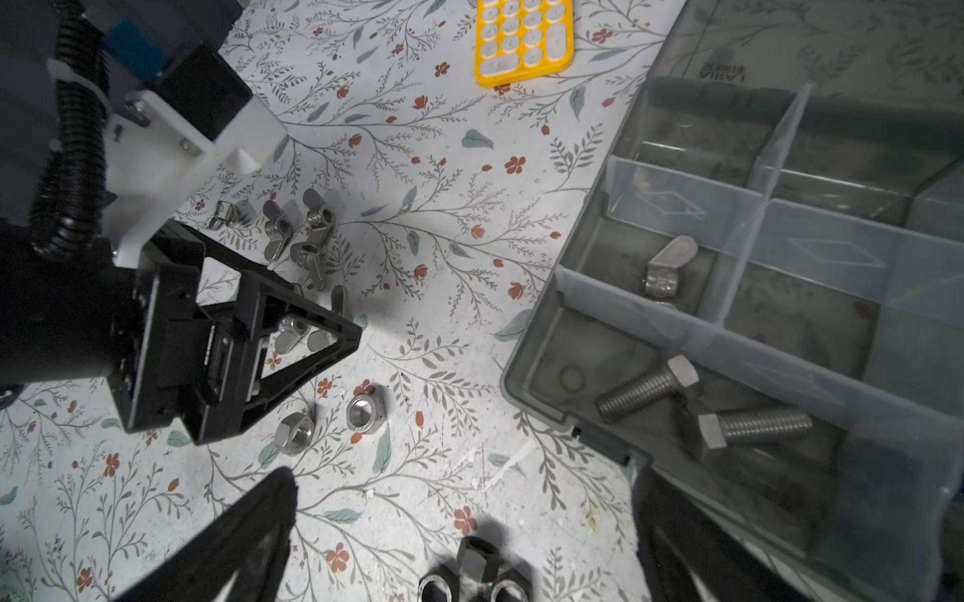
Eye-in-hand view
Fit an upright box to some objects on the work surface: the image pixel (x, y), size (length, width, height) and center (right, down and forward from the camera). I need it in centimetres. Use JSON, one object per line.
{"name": "black hex nut", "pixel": [478, 560], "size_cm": [2.1, 1.5, 2.0], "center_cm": [0.0, 12.9, 18.6]}

